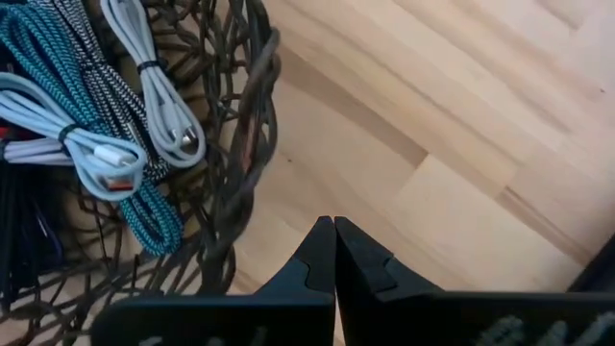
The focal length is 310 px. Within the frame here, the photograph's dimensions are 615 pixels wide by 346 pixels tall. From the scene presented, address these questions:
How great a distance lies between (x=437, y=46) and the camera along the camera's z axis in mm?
207

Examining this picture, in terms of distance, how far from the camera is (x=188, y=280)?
8.35 inches

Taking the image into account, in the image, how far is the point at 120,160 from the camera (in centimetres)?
16.5

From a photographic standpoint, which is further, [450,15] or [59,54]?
[450,15]

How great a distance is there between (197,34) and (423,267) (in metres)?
0.221

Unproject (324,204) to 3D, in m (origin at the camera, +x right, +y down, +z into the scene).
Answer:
(0.013, 0.019, 0.210)

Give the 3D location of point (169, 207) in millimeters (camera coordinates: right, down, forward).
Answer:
(-85, 20, 196)

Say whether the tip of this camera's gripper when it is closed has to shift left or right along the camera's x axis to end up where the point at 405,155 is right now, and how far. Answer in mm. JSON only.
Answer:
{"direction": "right", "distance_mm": 57}

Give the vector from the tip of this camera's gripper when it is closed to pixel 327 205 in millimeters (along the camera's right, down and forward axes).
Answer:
(5, 2, 101)

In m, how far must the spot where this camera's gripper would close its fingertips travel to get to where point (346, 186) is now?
0.102

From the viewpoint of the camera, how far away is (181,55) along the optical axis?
0.706 feet

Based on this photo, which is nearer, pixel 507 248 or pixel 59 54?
pixel 59 54

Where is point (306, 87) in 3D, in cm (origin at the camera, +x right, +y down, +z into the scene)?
(0.1, -6.0, 21.4)

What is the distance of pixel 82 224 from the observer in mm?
219

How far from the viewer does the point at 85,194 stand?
21.6 centimetres

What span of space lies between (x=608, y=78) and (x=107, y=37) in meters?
0.326

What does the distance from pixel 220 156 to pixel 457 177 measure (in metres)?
0.157

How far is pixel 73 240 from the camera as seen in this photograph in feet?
0.721

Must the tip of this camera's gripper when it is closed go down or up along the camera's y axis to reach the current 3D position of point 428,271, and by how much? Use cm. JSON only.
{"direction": "down", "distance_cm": 4.5}

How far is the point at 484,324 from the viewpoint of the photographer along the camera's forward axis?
0.034 meters

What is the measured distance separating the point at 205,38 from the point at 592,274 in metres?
0.294

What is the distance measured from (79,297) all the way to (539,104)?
344 millimetres

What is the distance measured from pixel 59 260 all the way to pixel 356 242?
9.10 inches

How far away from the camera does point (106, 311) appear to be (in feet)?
0.112
